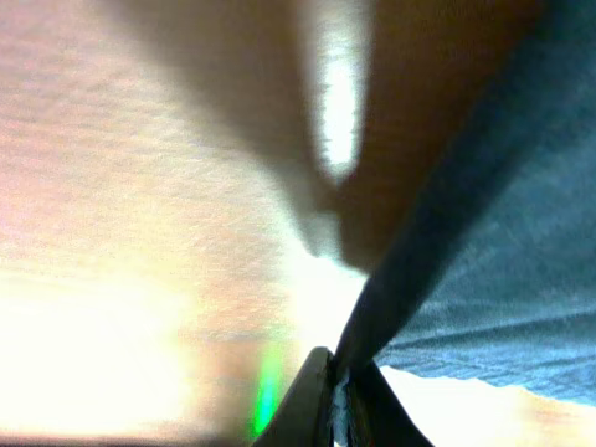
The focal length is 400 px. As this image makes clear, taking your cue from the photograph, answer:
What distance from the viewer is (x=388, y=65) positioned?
6.0cm

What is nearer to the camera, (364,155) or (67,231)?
(364,155)

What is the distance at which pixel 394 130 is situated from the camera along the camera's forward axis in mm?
69

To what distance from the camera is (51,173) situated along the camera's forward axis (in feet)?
0.27

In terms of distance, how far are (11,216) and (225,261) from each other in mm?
46

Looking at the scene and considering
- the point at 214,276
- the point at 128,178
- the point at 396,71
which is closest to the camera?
the point at 396,71

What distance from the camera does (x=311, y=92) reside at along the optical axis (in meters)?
0.07

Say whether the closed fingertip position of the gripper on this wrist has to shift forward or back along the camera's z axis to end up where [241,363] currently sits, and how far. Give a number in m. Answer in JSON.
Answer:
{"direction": "forward", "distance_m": 0.055}

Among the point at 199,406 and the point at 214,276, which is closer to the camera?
the point at 214,276

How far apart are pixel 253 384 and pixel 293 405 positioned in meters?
0.11

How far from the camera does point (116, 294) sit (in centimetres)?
11.7

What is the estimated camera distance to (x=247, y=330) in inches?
5.12

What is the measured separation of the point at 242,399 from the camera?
0.596 feet

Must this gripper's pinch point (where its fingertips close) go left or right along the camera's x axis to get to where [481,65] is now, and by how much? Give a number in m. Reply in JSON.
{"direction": "right", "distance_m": 0.018}

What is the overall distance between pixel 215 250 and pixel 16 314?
7.5cm

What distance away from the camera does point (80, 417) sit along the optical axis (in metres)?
0.21

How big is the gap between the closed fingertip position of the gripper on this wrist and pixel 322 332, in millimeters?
33

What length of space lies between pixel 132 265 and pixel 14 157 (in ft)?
0.12

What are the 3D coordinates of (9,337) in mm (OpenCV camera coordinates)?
(-95, 38, 143)

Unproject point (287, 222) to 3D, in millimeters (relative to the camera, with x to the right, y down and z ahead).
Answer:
(-2, 0, 89)

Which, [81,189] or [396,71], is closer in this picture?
[396,71]

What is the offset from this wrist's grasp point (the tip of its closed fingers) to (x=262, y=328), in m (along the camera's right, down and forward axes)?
(-0.020, -0.001, 0.033)

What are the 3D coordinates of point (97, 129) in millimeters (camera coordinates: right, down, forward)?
(-35, -16, 74)

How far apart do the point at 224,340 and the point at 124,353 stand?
0.128ft

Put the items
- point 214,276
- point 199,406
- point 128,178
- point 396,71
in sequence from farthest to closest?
point 199,406 > point 214,276 > point 128,178 > point 396,71

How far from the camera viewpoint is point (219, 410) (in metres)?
0.20
